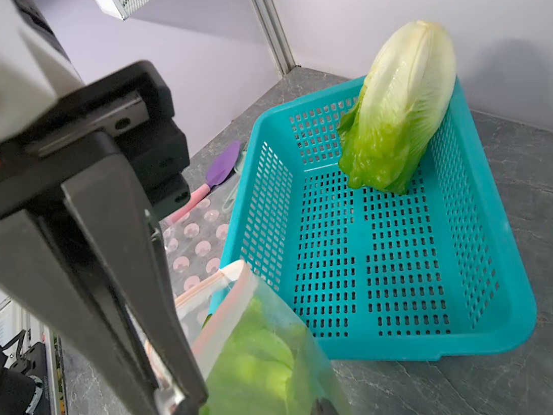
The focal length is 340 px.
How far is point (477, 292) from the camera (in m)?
0.30
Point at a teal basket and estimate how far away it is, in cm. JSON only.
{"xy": [401, 278], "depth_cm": 39.0}
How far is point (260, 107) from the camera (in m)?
0.77
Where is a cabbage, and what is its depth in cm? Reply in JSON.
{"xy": [387, 128], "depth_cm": 38.6}
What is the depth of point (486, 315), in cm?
28.1
